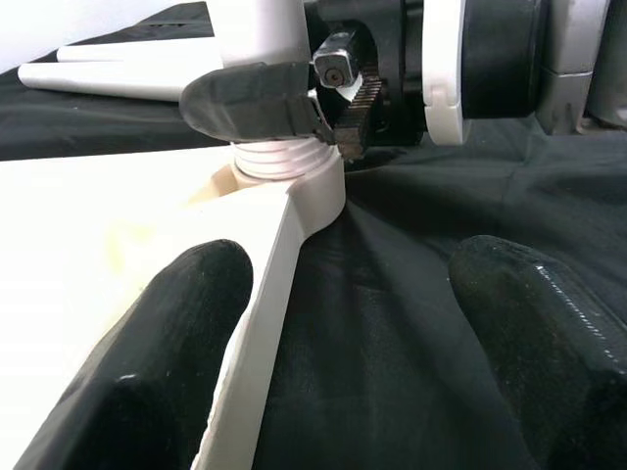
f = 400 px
is the surface at 309,260 further away than 12 centimetres from cam
Yes or no?
yes

Give me the direct distance from the surface at 309,260 to the surface at 403,73. [cm] A rough figure will do. Say it as you would aloud.
ten centimetres

How far is the surface at 170,386 from where the picture was taken (cm)? A rough figure will do. Say it as you would aloud.
six centimetres

